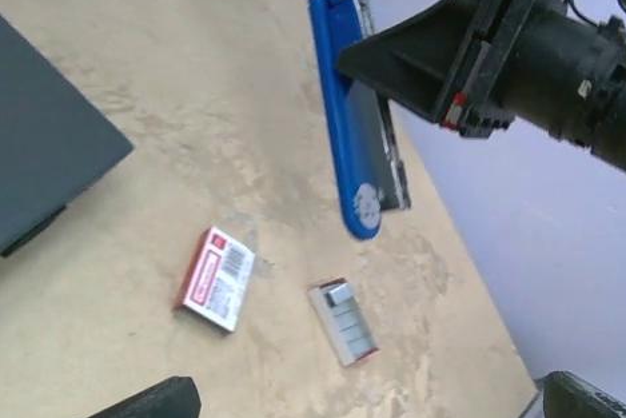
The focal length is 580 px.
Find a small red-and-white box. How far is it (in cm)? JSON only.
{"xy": [216, 277], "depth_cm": 37.3}
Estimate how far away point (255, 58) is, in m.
0.537
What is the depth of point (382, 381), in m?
0.487
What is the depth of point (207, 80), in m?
0.468
